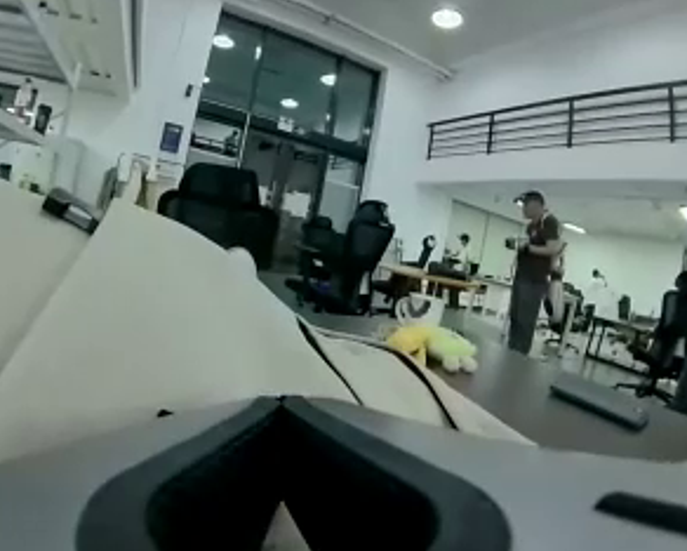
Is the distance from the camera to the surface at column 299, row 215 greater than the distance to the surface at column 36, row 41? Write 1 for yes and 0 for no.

1

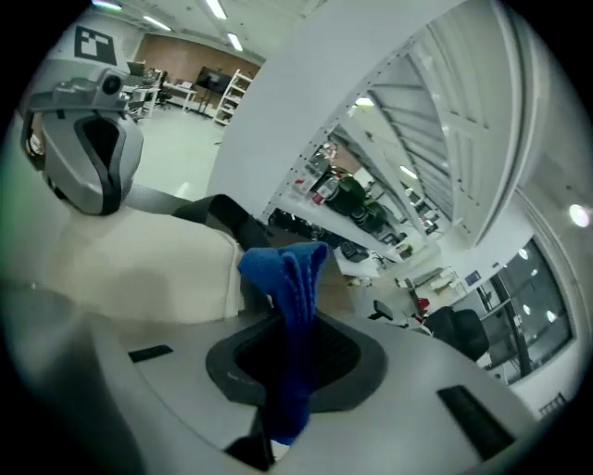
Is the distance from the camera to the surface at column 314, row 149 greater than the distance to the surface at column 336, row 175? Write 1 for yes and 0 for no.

0

